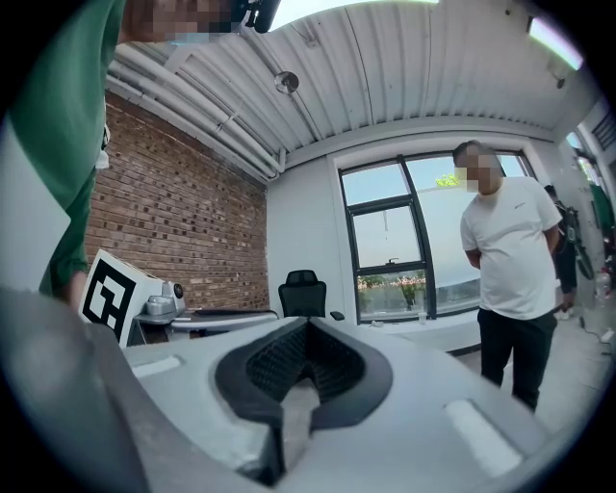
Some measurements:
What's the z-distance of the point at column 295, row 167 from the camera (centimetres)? Approximately 205 cm.
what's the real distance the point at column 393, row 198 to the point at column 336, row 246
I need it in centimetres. roughly 97 cm
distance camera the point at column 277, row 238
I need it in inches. Roughly 78 in from the viewpoint.
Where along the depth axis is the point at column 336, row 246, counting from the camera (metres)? Depth: 1.65 m.
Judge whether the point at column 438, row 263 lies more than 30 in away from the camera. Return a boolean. true
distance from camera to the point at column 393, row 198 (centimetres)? Roughly 166 cm from the viewpoint.
